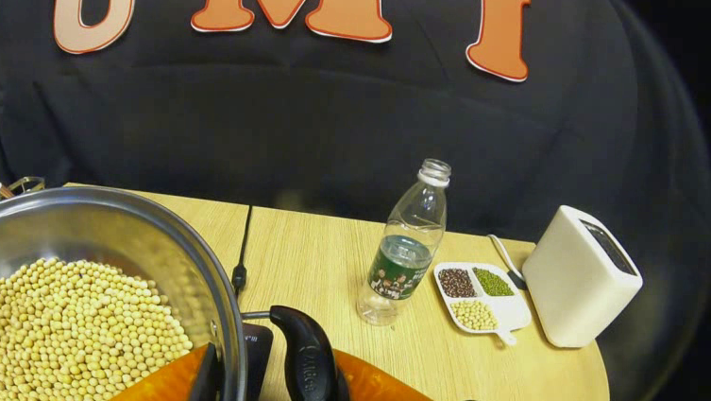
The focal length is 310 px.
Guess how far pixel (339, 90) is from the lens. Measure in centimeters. Seen from the camera, pixel (339, 90) lies at a depth of 50.4 cm.
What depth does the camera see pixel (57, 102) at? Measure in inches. From the lens, pixel (57, 102) is about 14.8 in away.
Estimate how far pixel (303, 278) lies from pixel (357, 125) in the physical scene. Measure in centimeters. The Euclidean distance from pixel (357, 125) to pixel (303, 278) measures 32.4 cm.
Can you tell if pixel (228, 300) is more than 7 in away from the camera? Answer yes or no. no
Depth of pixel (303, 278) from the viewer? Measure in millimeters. From the lens, pixel (303, 278) is about 381 mm away.
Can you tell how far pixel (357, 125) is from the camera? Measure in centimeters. Along the camera's viewing axis, pixel (357, 125) is 54.3 cm out.
